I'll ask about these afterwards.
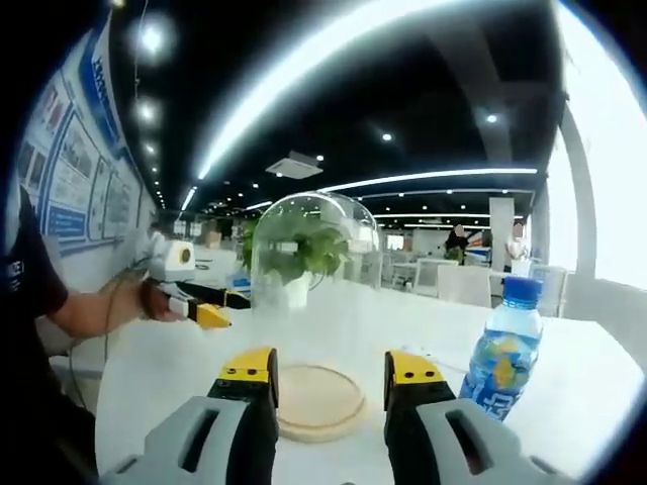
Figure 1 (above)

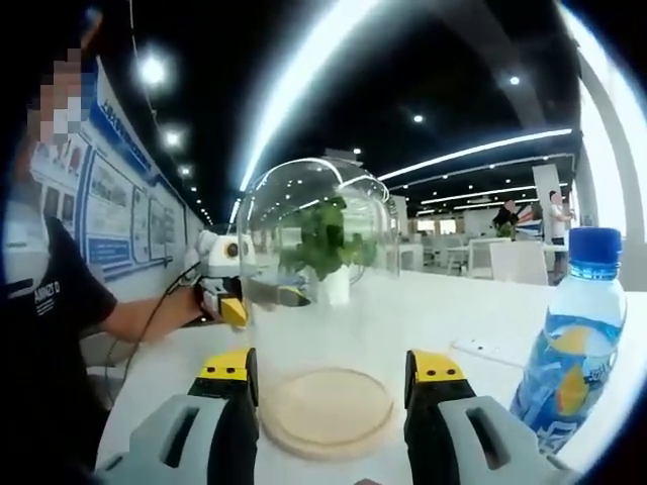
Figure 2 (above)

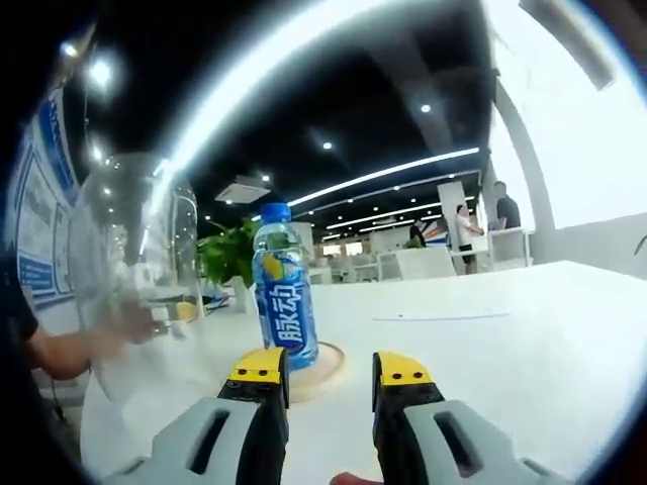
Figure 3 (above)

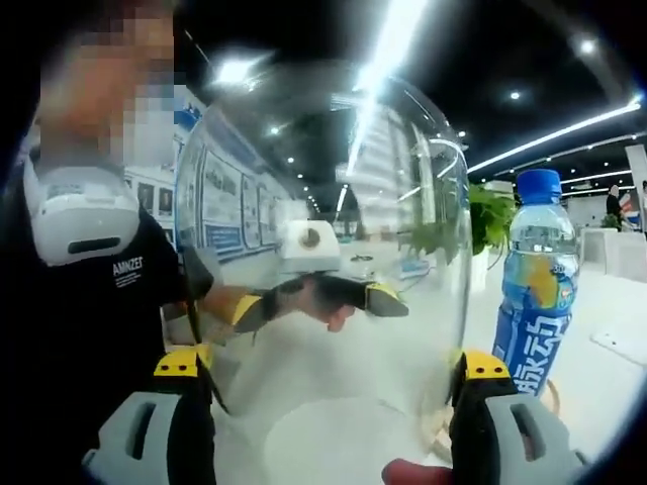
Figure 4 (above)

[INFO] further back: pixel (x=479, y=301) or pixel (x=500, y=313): pixel (x=479, y=301)
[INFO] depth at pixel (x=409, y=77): 183 cm
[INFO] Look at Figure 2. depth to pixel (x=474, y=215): 439 cm
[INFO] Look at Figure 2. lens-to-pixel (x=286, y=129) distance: 290 cm
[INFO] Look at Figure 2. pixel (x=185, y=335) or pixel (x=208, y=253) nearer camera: pixel (x=208, y=253)
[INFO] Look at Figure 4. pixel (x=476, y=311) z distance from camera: 38 cm
